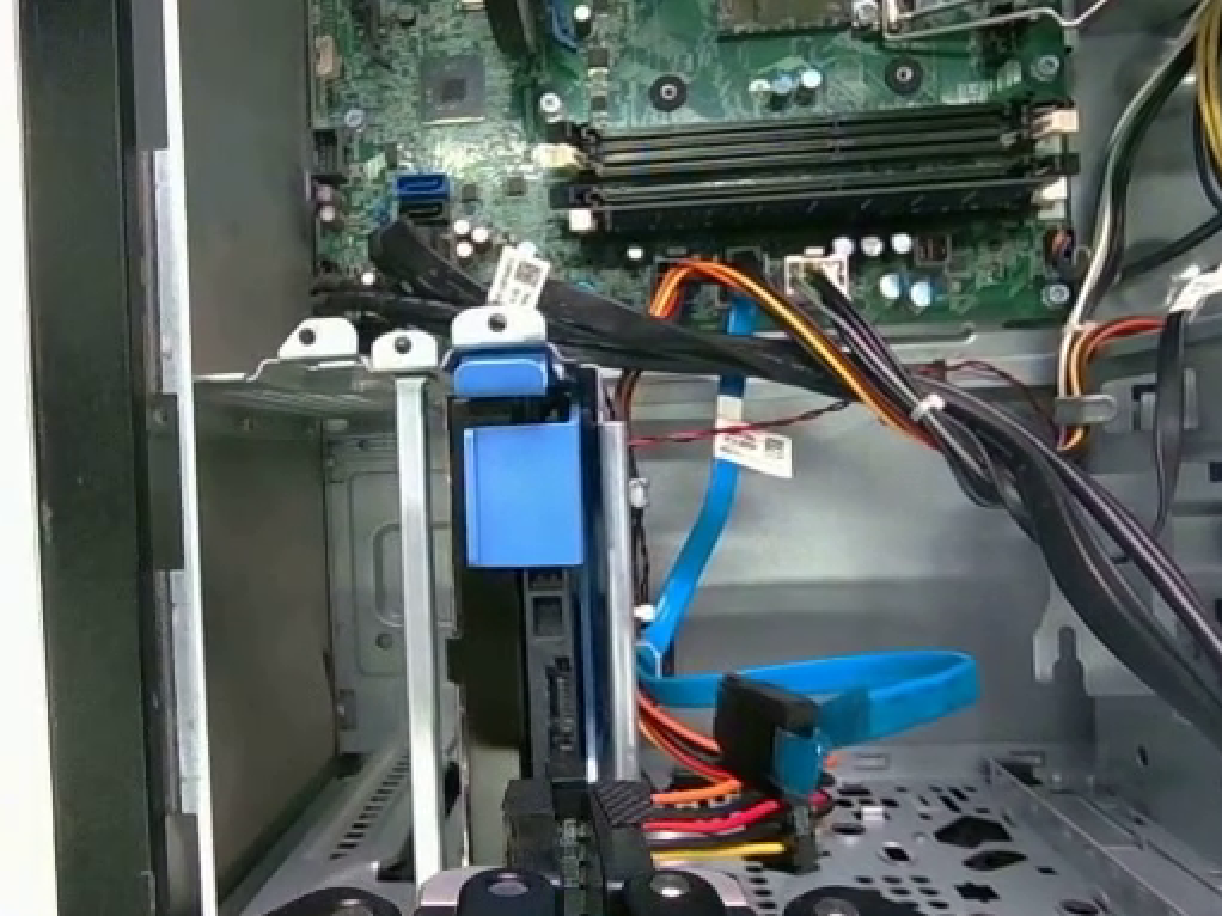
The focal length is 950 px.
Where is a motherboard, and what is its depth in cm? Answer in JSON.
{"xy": [630, 77], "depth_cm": 31.2}
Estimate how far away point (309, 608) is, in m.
0.306
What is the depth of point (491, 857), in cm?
18.0
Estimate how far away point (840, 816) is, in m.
0.287
